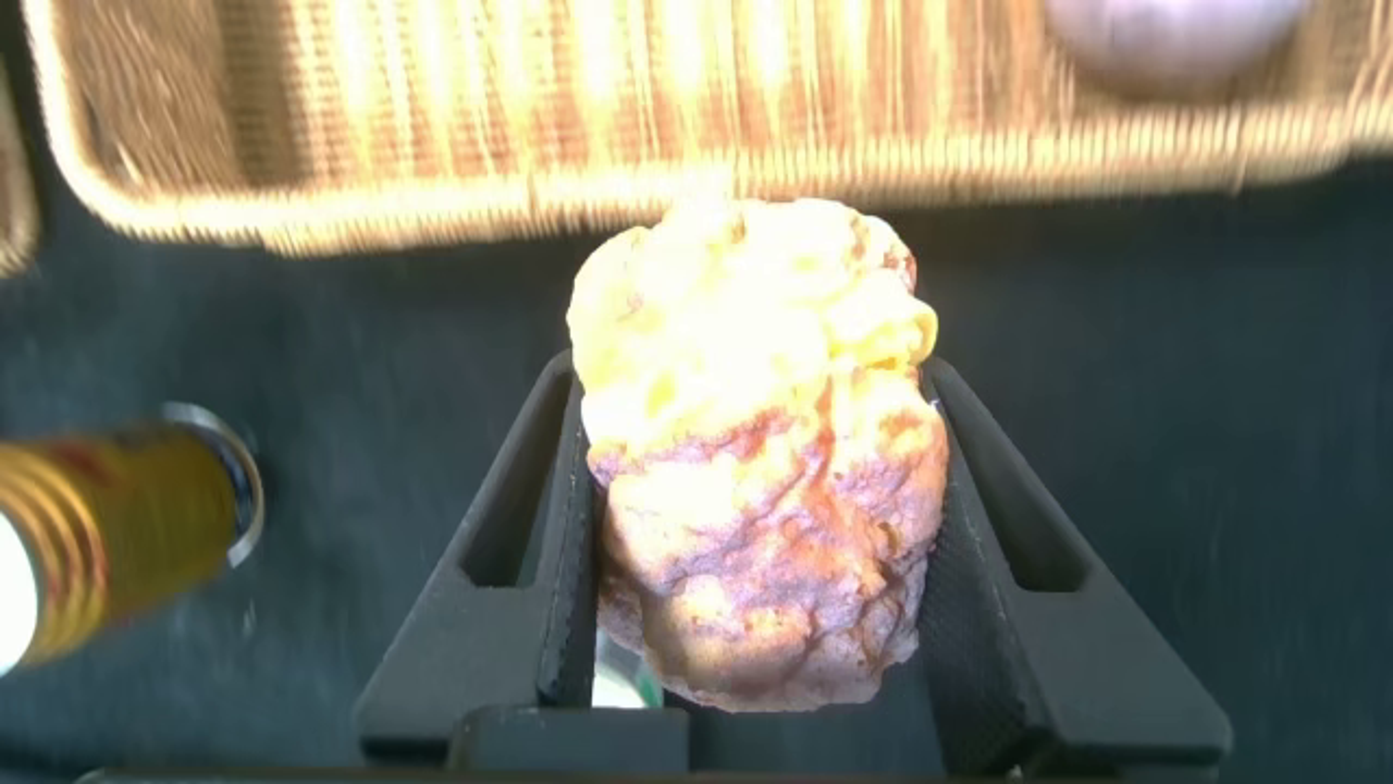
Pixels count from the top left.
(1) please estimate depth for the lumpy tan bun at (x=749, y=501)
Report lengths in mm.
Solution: 85 mm
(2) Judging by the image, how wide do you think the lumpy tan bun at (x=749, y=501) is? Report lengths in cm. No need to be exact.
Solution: 5 cm
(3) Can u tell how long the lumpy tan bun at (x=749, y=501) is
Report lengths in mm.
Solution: 72 mm
